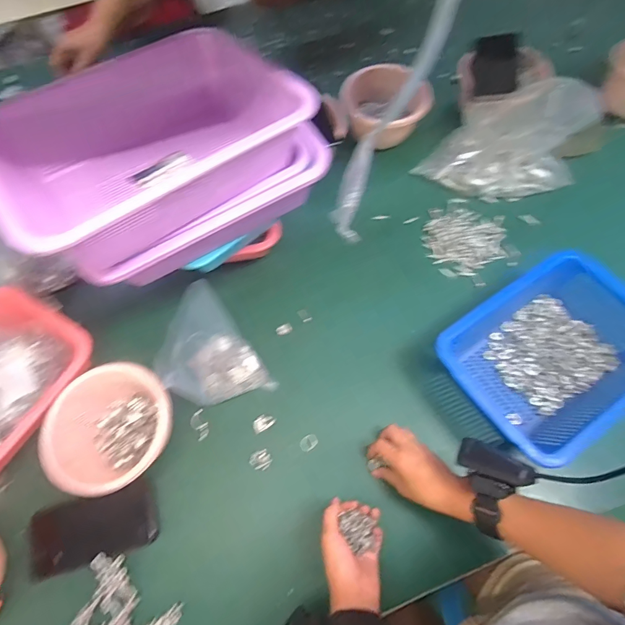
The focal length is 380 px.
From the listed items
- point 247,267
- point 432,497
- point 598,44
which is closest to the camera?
point 432,497

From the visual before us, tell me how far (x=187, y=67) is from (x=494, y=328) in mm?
544

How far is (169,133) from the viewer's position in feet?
1.576

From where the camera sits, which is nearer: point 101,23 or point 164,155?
point 164,155

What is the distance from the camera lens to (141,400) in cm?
53.8

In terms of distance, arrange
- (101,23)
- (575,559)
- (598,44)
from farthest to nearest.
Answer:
(598,44)
(101,23)
(575,559)

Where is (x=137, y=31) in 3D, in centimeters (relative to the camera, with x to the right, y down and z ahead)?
(-39.5, -63.4, 83.7)

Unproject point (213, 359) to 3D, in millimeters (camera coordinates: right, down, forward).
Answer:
(-143, 68, 540)

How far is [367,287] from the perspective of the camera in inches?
24.36

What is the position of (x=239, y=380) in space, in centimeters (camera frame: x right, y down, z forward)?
(-10.4, 9.6, 53.7)

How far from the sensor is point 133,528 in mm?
484

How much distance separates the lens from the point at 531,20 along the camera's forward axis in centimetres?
103.2

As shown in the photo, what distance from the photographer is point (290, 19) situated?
91.4 centimetres

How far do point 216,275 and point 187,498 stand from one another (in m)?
0.321

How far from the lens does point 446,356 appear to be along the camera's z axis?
49.4cm

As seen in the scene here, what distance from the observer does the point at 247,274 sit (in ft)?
2.002

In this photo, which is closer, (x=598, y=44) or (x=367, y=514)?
(x=367, y=514)

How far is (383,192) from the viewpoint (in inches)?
27.85

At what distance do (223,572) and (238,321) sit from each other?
1.089 ft

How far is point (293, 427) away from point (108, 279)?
311 mm

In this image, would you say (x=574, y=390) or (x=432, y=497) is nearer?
(x=432, y=497)

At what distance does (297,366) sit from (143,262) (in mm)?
266

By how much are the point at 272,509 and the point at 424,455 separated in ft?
0.700
